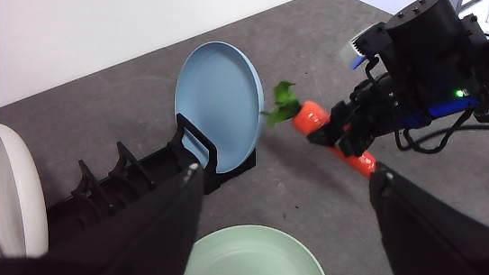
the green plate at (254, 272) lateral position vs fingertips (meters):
0.042 left
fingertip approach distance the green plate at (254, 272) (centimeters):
29.2
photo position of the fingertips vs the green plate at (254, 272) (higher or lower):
higher
